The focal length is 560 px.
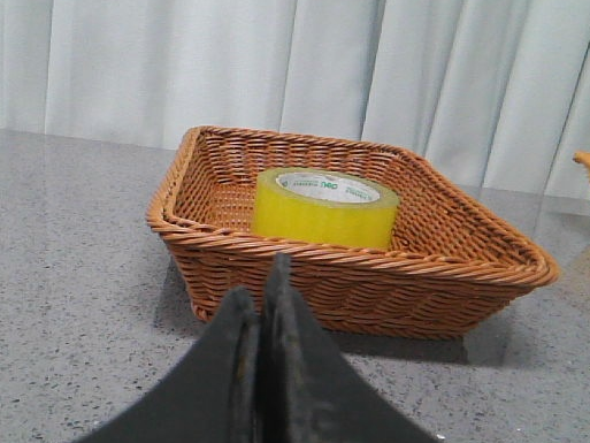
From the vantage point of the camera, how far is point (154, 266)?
0.410m

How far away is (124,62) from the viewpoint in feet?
2.395

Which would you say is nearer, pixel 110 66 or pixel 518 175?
pixel 110 66

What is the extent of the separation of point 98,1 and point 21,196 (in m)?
0.317

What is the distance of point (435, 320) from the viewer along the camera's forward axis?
1.144 feet

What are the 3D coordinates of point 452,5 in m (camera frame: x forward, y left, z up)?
(0.753, -0.208, 0.287)

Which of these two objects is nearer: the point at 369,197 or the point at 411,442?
the point at 411,442

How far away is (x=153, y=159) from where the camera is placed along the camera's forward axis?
71.7 centimetres

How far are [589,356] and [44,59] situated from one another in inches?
26.89

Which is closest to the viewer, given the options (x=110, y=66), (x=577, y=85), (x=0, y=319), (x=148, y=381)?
(x=148, y=381)

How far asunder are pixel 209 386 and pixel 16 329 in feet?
0.898

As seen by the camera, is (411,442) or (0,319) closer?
(411,442)

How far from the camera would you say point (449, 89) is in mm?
783

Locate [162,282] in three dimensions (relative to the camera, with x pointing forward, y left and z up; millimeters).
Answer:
(386, 91, -42)

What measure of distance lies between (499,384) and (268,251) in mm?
155

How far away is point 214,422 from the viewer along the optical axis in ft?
0.217

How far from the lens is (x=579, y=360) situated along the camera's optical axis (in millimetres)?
373

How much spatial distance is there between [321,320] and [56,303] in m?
0.161

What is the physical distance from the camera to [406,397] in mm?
305

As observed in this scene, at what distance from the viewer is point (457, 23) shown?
2.493 feet

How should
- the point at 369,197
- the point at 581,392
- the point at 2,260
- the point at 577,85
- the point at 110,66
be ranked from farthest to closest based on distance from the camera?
1. the point at 577,85
2. the point at 110,66
3. the point at 369,197
4. the point at 2,260
5. the point at 581,392

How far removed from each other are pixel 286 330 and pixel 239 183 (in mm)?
523

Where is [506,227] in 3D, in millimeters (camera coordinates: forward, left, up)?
(401, -146, -4)
